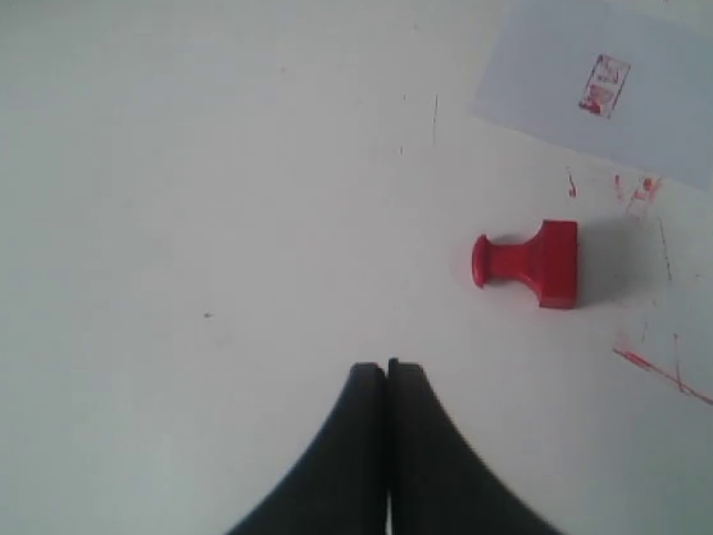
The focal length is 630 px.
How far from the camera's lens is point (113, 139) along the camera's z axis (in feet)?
1.241

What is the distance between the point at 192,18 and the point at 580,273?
287 millimetres

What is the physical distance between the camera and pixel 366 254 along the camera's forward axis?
345 millimetres

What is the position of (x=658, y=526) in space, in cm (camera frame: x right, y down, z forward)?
(13.7, 11.8, 29.1)

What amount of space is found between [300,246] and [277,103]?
0.096 metres

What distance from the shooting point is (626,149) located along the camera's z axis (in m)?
0.357

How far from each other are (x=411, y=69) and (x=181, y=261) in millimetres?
178

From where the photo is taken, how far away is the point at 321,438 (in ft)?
0.295

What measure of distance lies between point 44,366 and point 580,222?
0.960ft

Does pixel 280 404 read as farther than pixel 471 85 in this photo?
No

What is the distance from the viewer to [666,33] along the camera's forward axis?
38.1cm

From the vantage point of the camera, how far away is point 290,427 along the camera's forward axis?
1.036 feet

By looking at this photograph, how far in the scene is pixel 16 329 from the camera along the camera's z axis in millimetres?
341

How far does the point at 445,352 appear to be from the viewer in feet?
1.064

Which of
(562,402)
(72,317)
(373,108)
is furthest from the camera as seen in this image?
(373,108)

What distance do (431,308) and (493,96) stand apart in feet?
0.450

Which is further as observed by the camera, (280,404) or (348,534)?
(280,404)

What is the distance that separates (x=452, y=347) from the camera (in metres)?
0.325

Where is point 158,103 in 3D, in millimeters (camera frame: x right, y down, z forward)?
(-120, -100, 385)

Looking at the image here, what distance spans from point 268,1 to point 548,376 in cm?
28.9

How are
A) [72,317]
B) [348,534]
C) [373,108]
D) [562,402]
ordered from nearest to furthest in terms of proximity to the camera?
1. [348,534]
2. [562,402]
3. [72,317]
4. [373,108]

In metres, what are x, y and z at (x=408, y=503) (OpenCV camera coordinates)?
(0.006, 0.028, 0.075)

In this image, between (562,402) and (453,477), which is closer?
(453,477)
